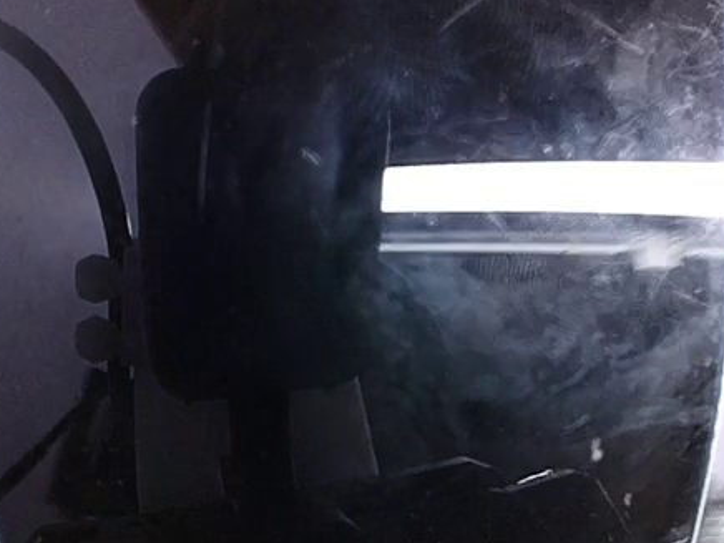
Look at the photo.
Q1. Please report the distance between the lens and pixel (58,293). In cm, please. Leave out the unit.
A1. 5.1

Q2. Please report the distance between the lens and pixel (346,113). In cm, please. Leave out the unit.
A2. 5.1

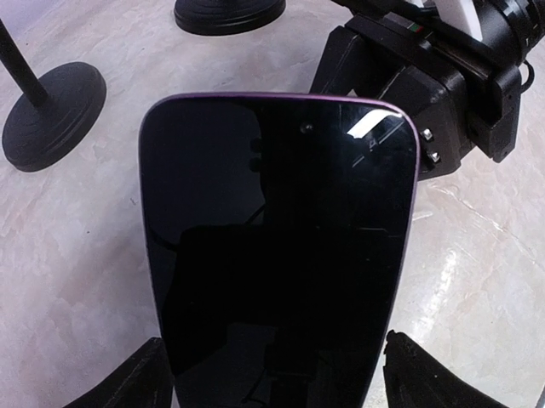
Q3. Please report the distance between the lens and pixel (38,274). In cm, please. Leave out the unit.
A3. 15.5

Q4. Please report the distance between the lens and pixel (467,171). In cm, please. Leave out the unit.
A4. 17.7

